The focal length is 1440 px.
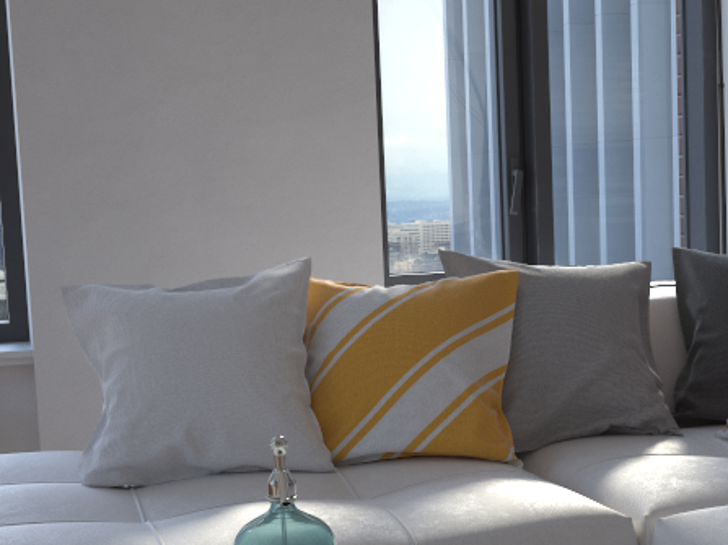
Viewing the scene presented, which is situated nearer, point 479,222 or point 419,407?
point 419,407

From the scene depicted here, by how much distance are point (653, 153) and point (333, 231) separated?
4.47 feet

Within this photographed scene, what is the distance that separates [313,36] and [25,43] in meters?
0.79

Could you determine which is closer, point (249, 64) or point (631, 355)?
point (631, 355)

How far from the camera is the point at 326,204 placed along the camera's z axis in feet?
13.9

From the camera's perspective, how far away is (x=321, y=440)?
302cm

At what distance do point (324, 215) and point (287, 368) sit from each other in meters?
1.26

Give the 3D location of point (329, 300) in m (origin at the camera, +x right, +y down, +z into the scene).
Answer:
(-0.07, 0.06, 3.21)

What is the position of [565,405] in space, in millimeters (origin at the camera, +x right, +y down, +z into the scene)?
(448, 296, 3176)

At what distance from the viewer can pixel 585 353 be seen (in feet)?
10.5

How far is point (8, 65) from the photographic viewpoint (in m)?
4.35

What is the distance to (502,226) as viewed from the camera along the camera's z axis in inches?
192

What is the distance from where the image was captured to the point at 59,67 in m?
4.05

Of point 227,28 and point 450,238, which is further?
point 450,238

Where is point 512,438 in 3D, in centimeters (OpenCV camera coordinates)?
(32, 35, 305)

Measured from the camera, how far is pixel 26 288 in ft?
14.2

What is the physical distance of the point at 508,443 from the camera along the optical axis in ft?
9.90

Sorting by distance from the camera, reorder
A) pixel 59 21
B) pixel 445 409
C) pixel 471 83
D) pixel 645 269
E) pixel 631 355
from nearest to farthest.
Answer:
pixel 445 409, pixel 631 355, pixel 645 269, pixel 59 21, pixel 471 83

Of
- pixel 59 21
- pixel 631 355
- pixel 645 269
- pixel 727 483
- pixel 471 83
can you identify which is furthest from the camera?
pixel 471 83

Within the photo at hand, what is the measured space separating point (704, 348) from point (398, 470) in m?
0.88

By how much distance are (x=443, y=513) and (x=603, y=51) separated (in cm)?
274

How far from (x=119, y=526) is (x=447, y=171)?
2.47m

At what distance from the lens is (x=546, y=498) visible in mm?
2601
